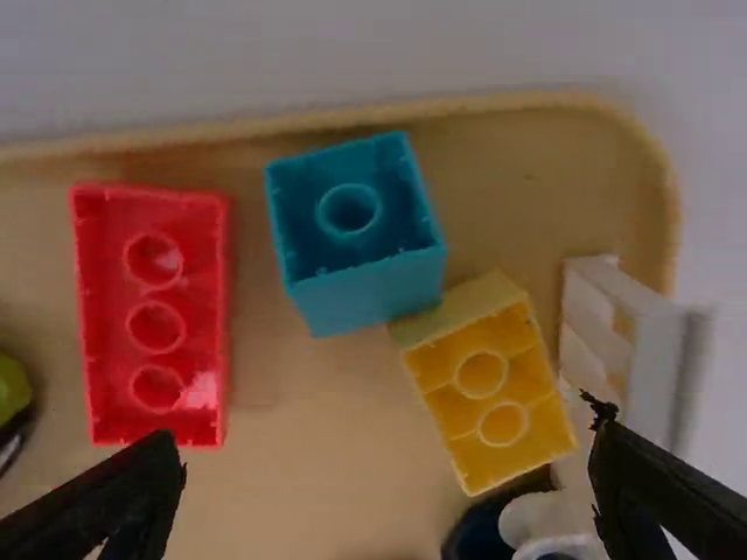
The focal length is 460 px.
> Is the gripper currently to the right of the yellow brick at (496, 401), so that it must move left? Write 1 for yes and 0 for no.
0
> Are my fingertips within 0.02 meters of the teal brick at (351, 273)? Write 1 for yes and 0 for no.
0
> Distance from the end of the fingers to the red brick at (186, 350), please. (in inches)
2.2 inches
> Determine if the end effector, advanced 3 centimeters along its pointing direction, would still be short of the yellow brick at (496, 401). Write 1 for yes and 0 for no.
0
